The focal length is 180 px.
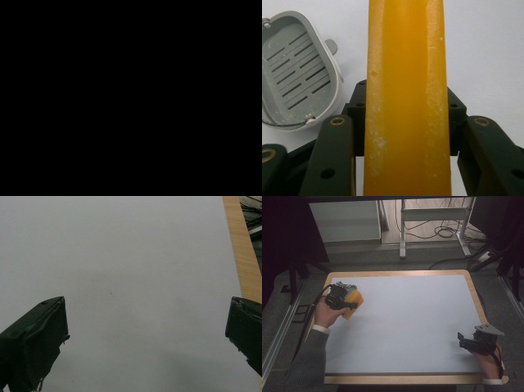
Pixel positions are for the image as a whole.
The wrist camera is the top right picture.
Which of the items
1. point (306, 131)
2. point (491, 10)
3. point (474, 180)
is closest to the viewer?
point (474, 180)

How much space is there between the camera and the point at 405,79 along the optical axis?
7.4cm

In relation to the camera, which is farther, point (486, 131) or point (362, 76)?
point (362, 76)

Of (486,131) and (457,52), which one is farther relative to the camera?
(457,52)

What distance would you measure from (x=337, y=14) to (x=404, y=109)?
0.756ft

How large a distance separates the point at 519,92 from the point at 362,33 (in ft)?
0.72

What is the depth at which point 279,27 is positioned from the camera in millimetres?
197

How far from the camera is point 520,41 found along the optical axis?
0.824 ft

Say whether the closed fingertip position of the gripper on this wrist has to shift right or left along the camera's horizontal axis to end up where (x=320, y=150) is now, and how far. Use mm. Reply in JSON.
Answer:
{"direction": "left", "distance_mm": 26}

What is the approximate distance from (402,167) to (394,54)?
1.83 inches

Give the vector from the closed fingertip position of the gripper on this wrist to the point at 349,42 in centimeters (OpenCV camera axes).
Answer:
(-6.1, -7.1, 13.0)

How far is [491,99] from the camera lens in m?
0.23

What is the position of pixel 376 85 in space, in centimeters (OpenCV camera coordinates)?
(-0.7, -0.5, 7.5)

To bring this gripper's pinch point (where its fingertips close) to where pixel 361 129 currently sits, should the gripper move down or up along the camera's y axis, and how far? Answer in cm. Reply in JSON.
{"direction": "down", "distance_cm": 2.0}

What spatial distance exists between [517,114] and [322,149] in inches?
9.52

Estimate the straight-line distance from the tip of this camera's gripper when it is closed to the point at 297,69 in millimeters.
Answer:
134

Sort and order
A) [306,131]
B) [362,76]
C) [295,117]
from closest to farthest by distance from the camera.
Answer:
[295,117], [306,131], [362,76]

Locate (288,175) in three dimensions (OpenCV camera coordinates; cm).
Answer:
(-3.7, 2.7, 6.1)

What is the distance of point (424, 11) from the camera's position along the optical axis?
0.260ft

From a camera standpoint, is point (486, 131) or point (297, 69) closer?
point (486, 131)

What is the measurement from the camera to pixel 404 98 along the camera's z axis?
7.3cm

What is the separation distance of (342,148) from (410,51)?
47 millimetres

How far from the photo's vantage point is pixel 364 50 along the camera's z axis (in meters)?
0.24

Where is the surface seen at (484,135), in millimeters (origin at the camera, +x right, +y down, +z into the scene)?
(35, 14, 68)

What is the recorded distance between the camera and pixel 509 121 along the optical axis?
0.22 m

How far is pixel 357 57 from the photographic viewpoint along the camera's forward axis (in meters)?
0.23

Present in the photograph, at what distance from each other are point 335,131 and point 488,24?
10.68 inches
